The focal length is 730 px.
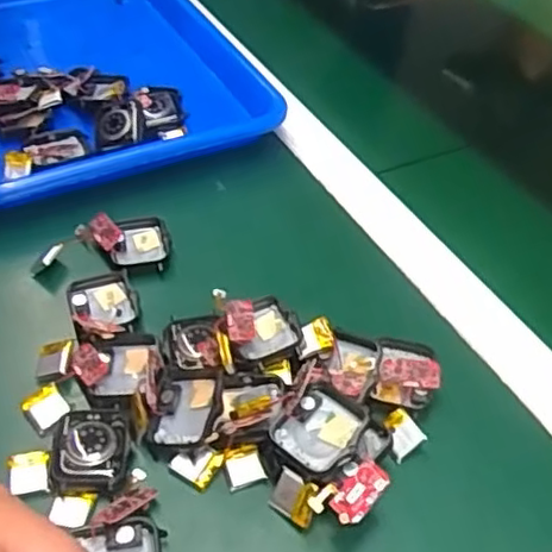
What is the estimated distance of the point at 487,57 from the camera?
143.0cm

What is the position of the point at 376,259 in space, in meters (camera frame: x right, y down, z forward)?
(0.066, -0.011, 0.481)

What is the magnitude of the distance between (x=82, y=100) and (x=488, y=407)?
14.00 inches

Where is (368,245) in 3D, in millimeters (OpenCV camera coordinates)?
(62, -21, 489)

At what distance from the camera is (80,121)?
53.4 centimetres

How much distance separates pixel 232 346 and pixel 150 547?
0.11m

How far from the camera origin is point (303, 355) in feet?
1.30

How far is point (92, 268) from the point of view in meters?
0.45

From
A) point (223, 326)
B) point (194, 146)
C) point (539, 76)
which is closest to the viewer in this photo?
point (223, 326)

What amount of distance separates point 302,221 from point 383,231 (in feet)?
0.18

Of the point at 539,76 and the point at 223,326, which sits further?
the point at 539,76

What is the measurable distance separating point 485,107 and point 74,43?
1.08 m

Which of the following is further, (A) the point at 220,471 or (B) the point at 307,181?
(B) the point at 307,181

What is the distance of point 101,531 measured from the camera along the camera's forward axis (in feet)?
1.09

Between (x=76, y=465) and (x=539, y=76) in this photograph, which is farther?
(x=539, y=76)

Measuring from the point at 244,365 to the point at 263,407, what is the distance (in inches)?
1.21

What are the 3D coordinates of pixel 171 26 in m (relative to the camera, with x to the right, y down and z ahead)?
(-0.097, -0.233, 0.662)

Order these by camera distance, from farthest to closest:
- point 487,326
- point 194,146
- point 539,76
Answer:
point 539,76 > point 194,146 > point 487,326

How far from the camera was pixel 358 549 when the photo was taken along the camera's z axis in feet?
1.12

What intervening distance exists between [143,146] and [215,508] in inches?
9.68

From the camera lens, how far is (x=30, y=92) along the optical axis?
1.751 ft

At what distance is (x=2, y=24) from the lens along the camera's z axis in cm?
67.4

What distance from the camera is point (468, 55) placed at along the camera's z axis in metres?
1.44
